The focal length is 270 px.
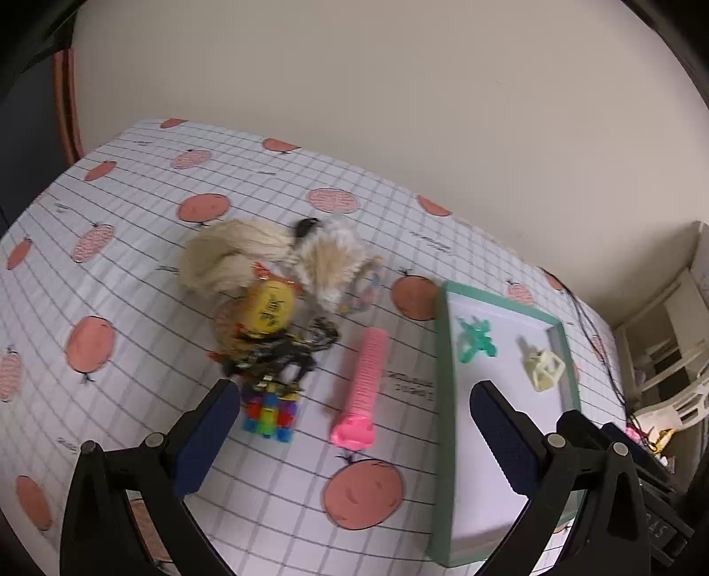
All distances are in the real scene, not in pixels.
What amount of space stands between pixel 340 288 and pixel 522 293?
1.036ft

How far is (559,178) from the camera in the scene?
0.36m

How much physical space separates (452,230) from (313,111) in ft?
1.10

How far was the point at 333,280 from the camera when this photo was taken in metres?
0.25

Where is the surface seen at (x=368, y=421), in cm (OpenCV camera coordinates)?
(1.2, 8.9, 19.5)

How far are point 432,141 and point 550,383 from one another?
16.88 inches

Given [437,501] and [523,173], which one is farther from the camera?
[523,173]

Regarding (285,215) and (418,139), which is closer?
(285,215)

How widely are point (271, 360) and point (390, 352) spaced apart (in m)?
0.12

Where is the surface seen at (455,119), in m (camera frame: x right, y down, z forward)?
(0.177, -0.320, 0.367)

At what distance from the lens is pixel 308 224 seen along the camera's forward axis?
28.6 centimetres

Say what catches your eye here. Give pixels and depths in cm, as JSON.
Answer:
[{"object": "gridded tablecloth", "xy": [133, 275], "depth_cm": 22.2}, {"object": "yellow round packet", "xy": [270, 306], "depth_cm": 22.1}, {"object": "pink ribbed hair roller", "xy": [364, 390], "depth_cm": 20.8}]

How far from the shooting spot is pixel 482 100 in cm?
32.4

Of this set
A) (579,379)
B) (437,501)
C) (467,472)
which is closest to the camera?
(437,501)

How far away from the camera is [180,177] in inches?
12.51

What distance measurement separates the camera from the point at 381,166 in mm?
466

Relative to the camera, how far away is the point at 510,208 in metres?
0.45

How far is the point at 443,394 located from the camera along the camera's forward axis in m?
0.24
